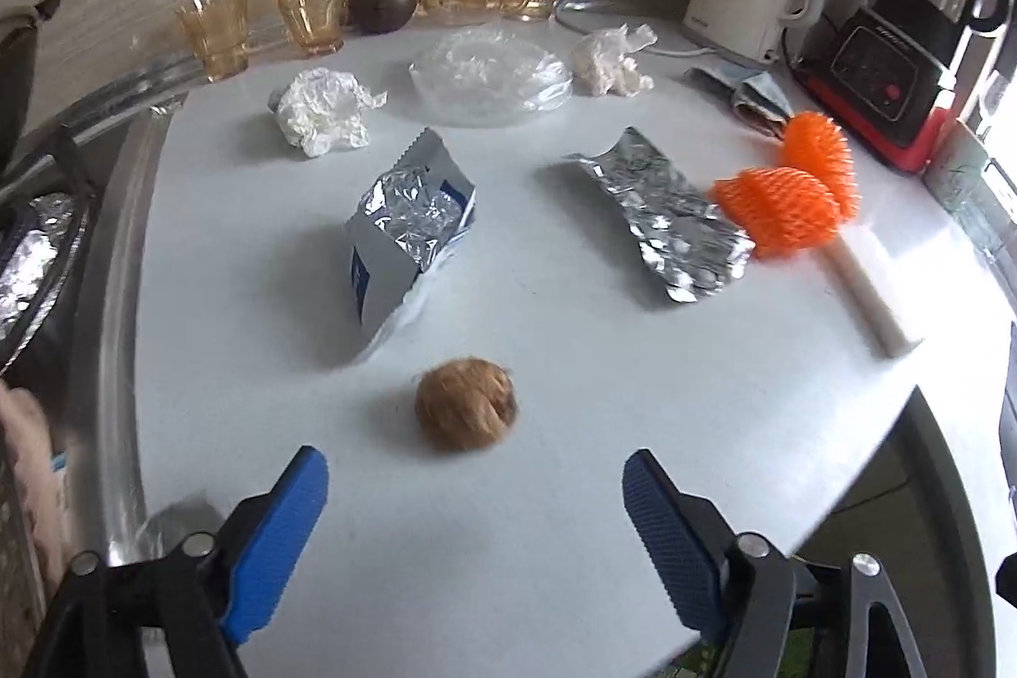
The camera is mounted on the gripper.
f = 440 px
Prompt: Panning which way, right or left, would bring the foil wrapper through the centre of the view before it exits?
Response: Right

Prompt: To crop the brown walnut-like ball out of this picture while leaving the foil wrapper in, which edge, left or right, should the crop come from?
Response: Left

